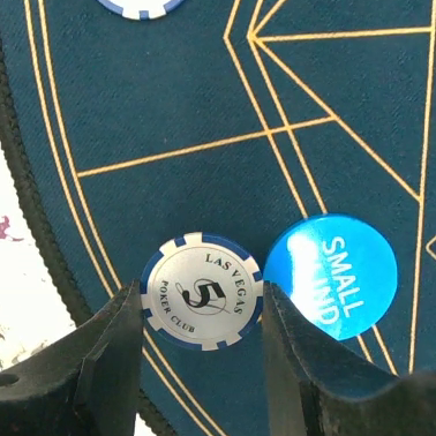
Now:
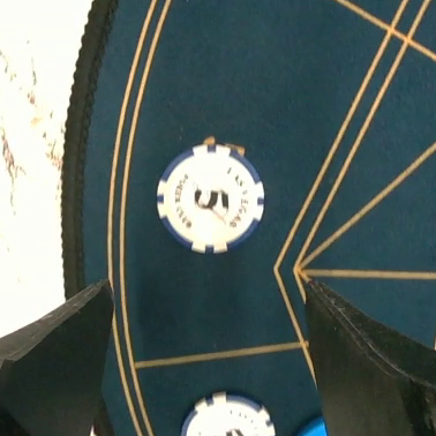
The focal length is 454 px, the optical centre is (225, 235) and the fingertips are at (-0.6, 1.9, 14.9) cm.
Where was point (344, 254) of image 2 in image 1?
[306, 11]
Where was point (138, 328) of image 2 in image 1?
[76, 126]
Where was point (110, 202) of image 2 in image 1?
out of view
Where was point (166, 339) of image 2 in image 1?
[109, 138]
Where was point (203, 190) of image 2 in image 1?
out of view
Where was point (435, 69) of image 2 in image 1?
out of view
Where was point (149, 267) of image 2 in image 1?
[78, 47]
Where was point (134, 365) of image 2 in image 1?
[77, 175]
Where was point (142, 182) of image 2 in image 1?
out of view
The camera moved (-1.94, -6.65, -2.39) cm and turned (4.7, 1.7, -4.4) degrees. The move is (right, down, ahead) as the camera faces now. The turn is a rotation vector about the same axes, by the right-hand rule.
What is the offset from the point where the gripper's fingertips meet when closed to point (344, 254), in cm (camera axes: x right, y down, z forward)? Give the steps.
Match in image 1: (306, 11)
Lens distortion: small
Without the rotation = (306, 11) rotated by (-4.7, -1.7, 4.4) degrees = (304, 63)
Shift in y = 63 - 254 = -191 px
Pixels from centre = 63 - 235 = -172 px
Depth = (focal length × move down - pixels from centre × move ahead) / shift = (454 × (-6.65) - (-172) × (-2.39)) / (-191) = (-3019.1 - 411.08) / (-191) = -3430.18 / (-191) = 18.0 cm
Right of the camera = (x - centre x) × depth / focal length = (344 - 225) × 18.0 / 454 = 4.7 cm
Down from the camera = (y - centre y) × depth / focal length = (254 - 235) × 18.0 / 454 = 0.8 cm
Offset = (right, down, depth) - fingertips = (4.7, 0.8, 18.0) - (-0.6, 1.9, 14.9) = (5.3, -1.1, 3.1) cm
Is that point where the fingertips would close? no
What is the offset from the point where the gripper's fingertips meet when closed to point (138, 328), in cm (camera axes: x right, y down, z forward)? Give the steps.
Match in image 1: (76, 126)
Lens distortion: small
Without the rotation = (76, 126) rotated by (-4.7, -1.7, 4.4) degrees = (71, 152)
Shift in y = 152 - 328 = -176 px
Pixels from centre = 152 - 235 = -83 px
Depth = (focal length × move down - pixels from centre × move ahead) / shift = (454 × (-6.65) - (-83) × (-2.39)) / (-176) = (-3019.1 - 198.37) / (-176) = -3217.47 / (-176) = 18.3 cm
Right of the camera = (x - centre x) × depth / focal length = (138 - 225) × 18.3 / 454 = -3.5 cm
Down from the camera = (y - centre y) × depth / focal length = (328 - 235) × 18.3 / 454 = 3.7 cm
Offset = (right, down, depth) - fingertips = (-3.5, 3.7, 18.3) - (-0.6, 1.9, 14.9) = (-2.9, 1.8, 3.4) cm
Is that point where the fingertips would close? no
